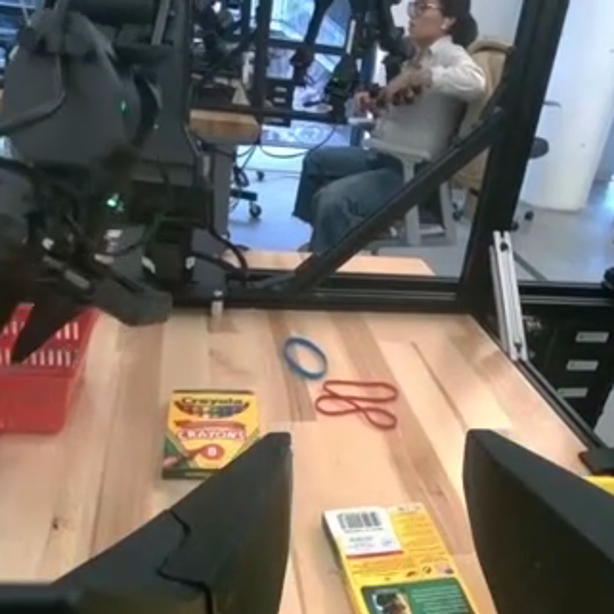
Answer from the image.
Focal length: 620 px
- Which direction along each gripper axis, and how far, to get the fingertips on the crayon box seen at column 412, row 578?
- The gripper should go 3.9 cm to the right, 20.1 cm down and 20.7 cm forward.
